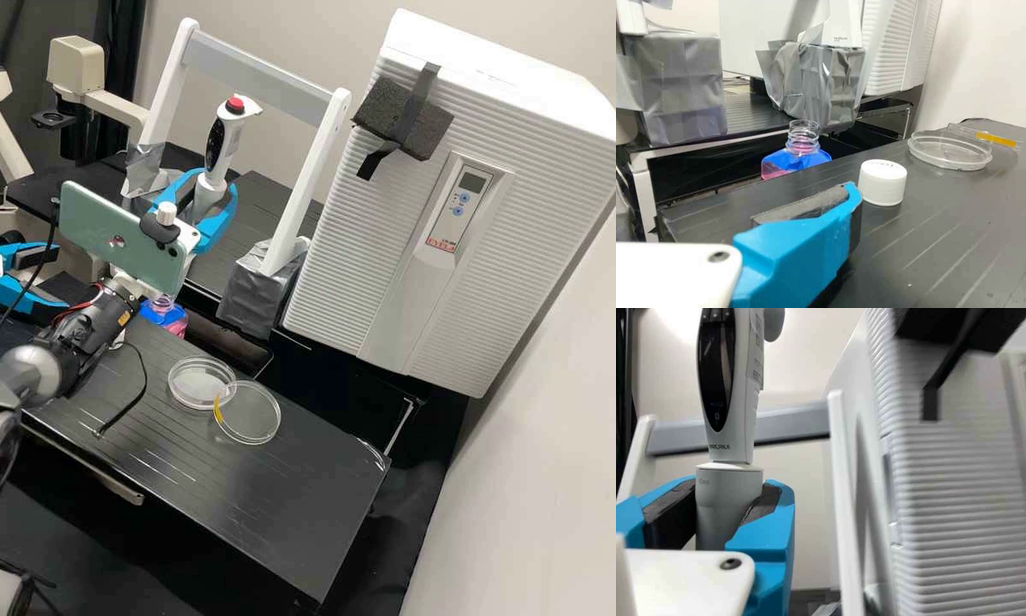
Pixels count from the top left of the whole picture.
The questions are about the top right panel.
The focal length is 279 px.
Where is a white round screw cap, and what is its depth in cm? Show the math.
Pixel: (881, 181)
Opposite edges: (858, 179), (905, 186)
Size in the image = sqrt((905 - 858)^2 + (186 - 179)^2) = 48 px
Real size ≈ 3.9 cm
Depth = focal length * real size / size in the image = 279 * 3.9 / 48 = 22.7 cm
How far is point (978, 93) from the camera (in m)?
0.66
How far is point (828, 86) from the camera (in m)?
0.40
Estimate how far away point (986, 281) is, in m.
0.16
